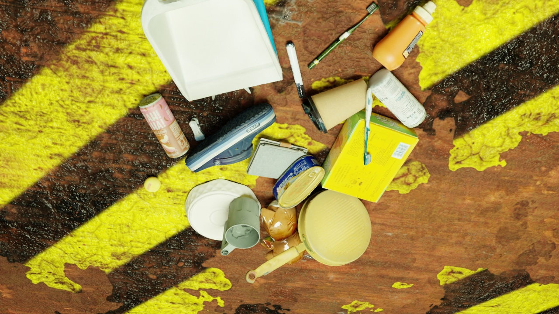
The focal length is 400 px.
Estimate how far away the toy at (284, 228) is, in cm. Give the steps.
Opposite edges: (276, 200), (287, 263)
Physical size across the view ≈ 17.2 cm
Size in the image = √((287 - 276)² + (263 - 200)²) = 64 px
Distance = focal length · physical size / size in the image = 400 · 17.2 / 64 = 107.5 cm
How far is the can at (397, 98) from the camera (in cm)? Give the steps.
Opposite edges: (371, 75), (421, 122)
Physical size across the view ≈ 15.2 cm
Size in the image = √((421 - 371)² + (122 - 75)²) = 69 px
Distance = focal length · physical size / size in the image = 400 · 15.2 / 69 = 88.1 cm
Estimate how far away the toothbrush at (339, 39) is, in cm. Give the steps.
Opposite edges: (309, 69), (376, 3)
Physical size across the view ≈ 19.5 cm
Size in the image = √((376 - 309)² + (69 - 3)²) = 94 px
Distance = focal length · physical size / size in the image = 400 · 19.5 / 94 = 83.0 cm
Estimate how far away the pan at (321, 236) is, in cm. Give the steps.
Opposite edges: (248, 272), (367, 248)
Physical size across the view ≈ 30.6 cm
Size in the image = √((367 - 248)² + (272 - 248)²) = 121 px
Distance = focal length · physical size / size in the image = 400 · 30.6 / 121 = 101.2 cm
